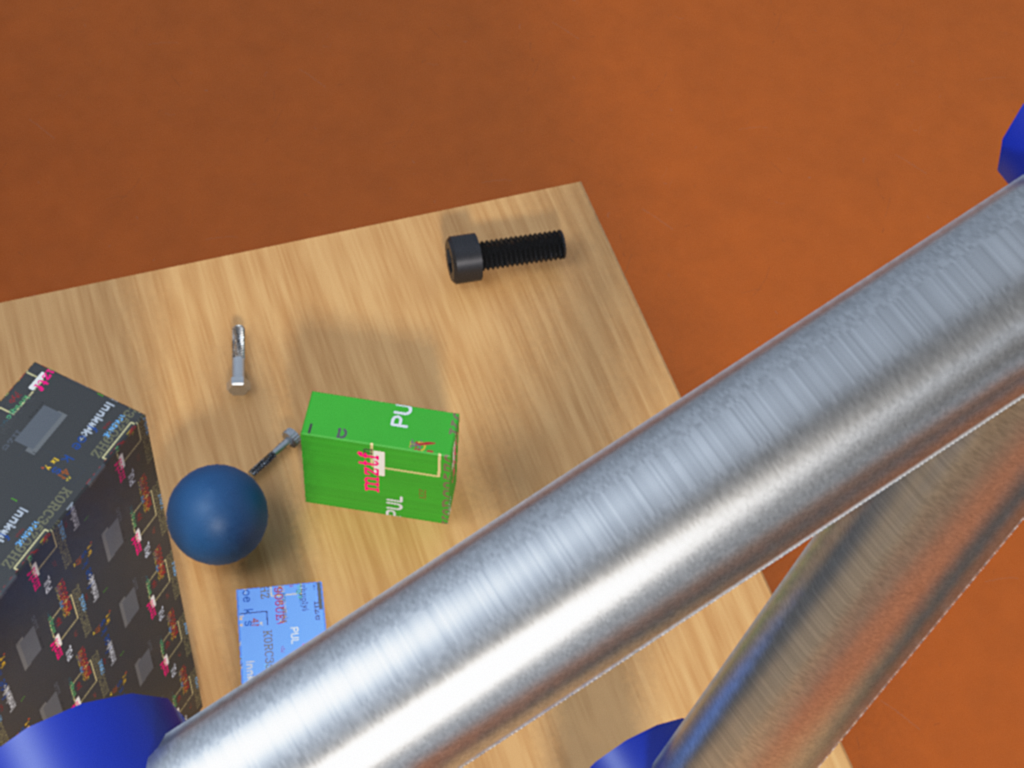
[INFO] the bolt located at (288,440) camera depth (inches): 41.8
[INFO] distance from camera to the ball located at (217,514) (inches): 38.5
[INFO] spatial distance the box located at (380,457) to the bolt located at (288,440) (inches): 3.5
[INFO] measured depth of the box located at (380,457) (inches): 39.2
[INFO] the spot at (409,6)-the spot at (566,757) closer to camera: spot at (566,757)
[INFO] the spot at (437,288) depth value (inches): 45.1
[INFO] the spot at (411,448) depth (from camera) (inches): 38.8
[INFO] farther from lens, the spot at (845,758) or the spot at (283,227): spot at (283,227)
